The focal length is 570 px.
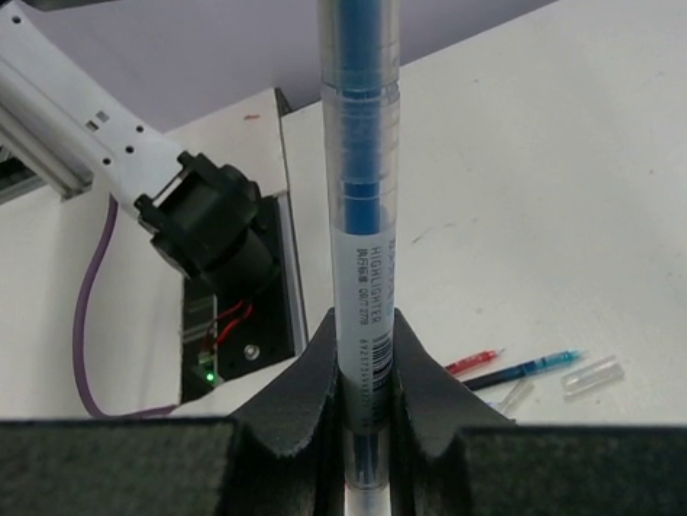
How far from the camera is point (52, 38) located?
2.107 ft

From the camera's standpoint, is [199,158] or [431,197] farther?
[431,197]

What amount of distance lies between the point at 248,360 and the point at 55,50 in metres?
0.285

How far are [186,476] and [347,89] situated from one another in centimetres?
4.9

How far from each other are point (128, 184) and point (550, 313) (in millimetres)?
333

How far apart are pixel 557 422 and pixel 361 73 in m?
0.374

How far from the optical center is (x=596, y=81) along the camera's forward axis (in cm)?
54.6

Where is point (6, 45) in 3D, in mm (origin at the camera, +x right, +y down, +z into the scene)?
(-235, -148, 401)

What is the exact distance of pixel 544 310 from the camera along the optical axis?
434 millimetres

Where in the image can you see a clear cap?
(593, 376)

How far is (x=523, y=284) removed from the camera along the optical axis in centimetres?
45.3

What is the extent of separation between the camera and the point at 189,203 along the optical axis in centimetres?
44.4

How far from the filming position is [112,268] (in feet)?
2.142

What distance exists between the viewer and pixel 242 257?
1.652ft

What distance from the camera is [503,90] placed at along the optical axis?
58.8 cm

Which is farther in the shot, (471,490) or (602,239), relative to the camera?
(602,239)

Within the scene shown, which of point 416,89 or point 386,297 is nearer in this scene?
point 386,297

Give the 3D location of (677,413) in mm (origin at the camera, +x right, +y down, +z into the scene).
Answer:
(216, 101, 359)
